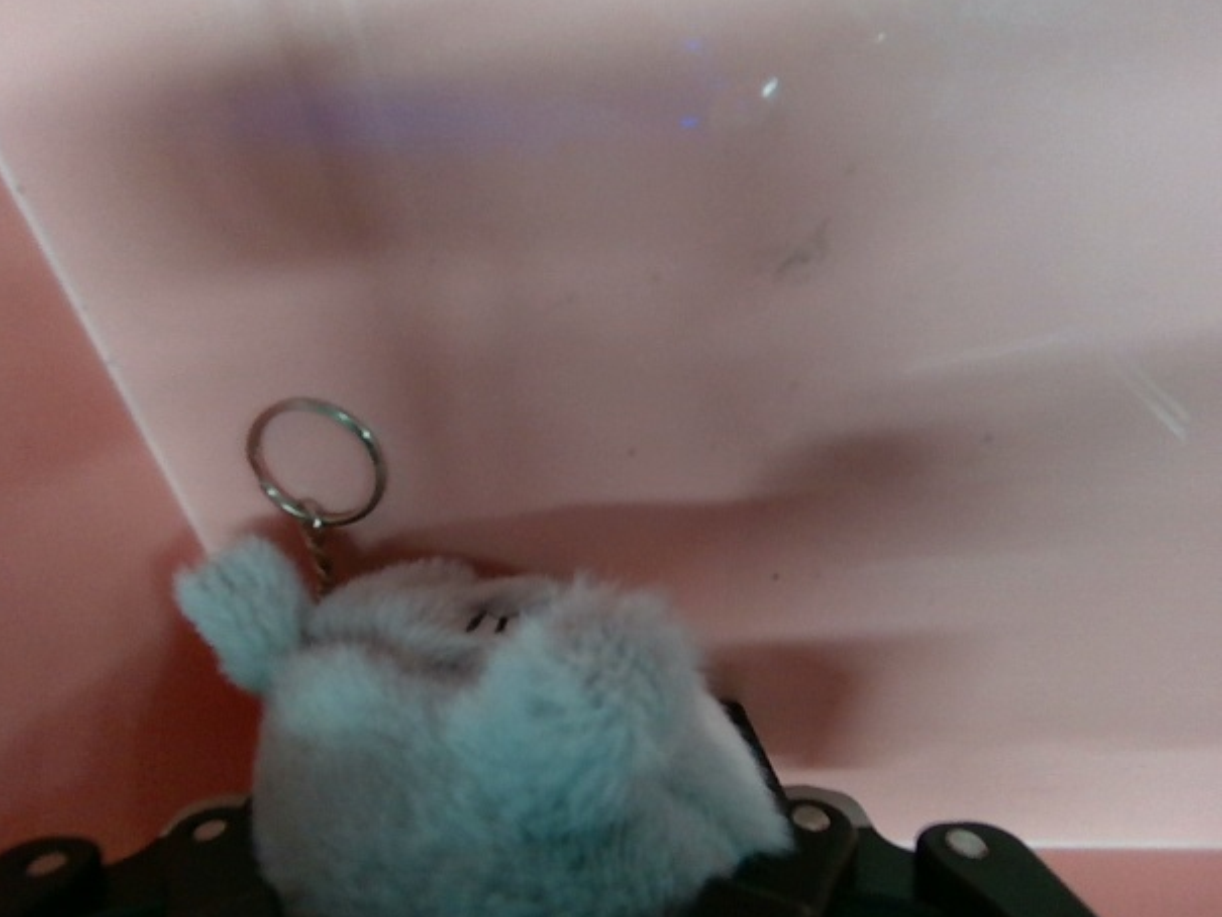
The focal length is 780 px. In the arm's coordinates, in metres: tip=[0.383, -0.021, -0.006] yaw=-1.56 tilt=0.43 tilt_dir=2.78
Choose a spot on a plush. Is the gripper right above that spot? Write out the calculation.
Plush: pixel (491, 752)
Spot straight below the gripper: (528, 732)
Gap right in the image: about 0.009 m (measured in the arm's xy plane; from this camera angle, the point appears left of the landing spot)
Gap up in the image: about 0.052 m (measured in the arm's xy plane; from this camera angle, the point appears below the landing spot)
Image right, in the arm's axes = (cos(yaw), sin(yaw)) = (cos(-1.56), sin(-1.56)) = (0.011, -1.000)
Image up, in the arm's axes = (-sin(yaw), cos(yaw)) = (1.000, 0.011)
Move = gap right * image right + gap up * image up = 0.009 * (0.011, -1.000) + 0.052 * (1.000, 0.011) = (0.052, -0.008) m
Goal = tip + move = (0.383, -0.021) + (0.052, -0.008) = (0.435, -0.029) m
Length of the move = sqrt(0.052^2 + (-0.008)^2) = 0.053 m
Lined up (within 0.02 m)? 0.053 >= 0.02, so no
